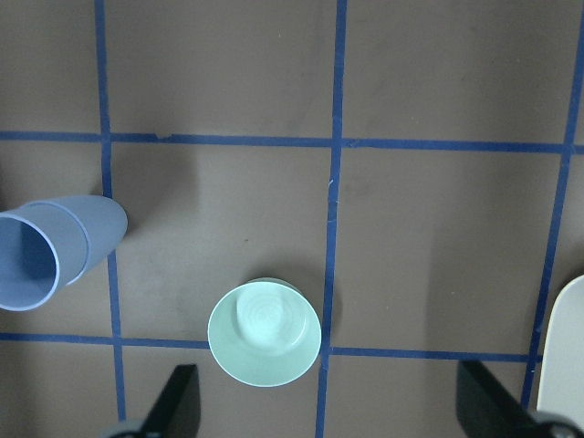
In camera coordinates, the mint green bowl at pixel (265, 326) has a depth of 48.4 cm.
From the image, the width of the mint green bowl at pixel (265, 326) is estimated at 11.5 cm.
